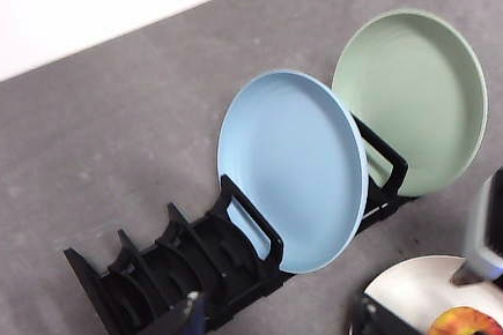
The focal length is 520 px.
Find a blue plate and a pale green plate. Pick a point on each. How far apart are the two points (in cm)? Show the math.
Blue plate: at (293, 171), depth: about 54.2 cm
Pale green plate: at (411, 102), depth: about 58.8 cm
Offset across the image: about 15.5 cm
Depth offset = 58.8 - 54.2 = 4.6 cm
Distance = sqrt(offset across the image^2 + depth offset^2) = sqrt(15.5^2 + 4.6^2) = 16.2 cm
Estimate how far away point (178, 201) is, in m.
0.630
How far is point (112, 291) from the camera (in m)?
0.531
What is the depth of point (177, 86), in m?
0.749
